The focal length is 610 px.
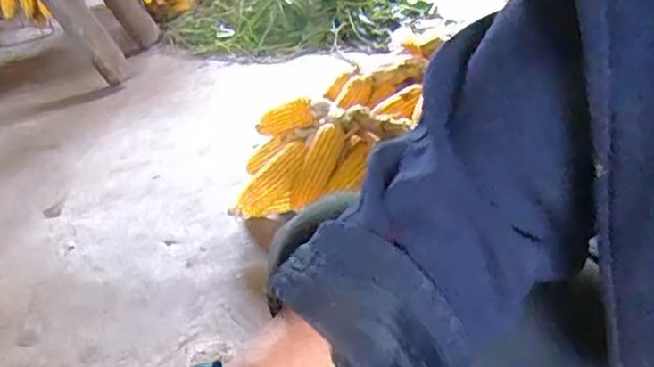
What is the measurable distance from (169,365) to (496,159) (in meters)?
0.692

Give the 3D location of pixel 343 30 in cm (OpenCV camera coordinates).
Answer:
(5.8, -55.0, 219.8)

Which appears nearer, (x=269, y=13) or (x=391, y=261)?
(x=391, y=261)

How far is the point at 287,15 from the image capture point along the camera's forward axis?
2243 mm

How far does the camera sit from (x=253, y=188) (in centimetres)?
104.5

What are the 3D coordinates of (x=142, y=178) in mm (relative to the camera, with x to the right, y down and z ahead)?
(-405, -11, 1313)

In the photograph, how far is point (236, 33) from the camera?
2251 millimetres

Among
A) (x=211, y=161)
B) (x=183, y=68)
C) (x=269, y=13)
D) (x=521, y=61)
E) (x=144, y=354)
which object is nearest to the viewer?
(x=521, y=61)

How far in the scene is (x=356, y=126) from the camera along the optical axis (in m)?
1.041

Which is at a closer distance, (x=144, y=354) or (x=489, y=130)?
(x=489, y=130)

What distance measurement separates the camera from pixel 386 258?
0.271 metres

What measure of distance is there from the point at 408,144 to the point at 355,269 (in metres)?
0.081

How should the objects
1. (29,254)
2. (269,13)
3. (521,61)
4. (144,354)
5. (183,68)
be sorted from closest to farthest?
(521,61) → (144,354) → (29,254) → (183,68) → (269,13)

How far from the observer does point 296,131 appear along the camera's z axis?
1.118 m

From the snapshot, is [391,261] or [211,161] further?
[211,161]

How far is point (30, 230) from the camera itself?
1146mm

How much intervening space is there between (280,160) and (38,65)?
4.881 feet

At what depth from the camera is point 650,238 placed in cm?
20.6

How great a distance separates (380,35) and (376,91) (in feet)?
3.112

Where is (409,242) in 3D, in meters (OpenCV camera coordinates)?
(0.037, 0.027, 0.275)

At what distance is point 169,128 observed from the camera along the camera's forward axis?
1.577 metres

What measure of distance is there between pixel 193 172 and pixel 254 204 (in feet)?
1.045

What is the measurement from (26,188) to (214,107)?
25.18 inches
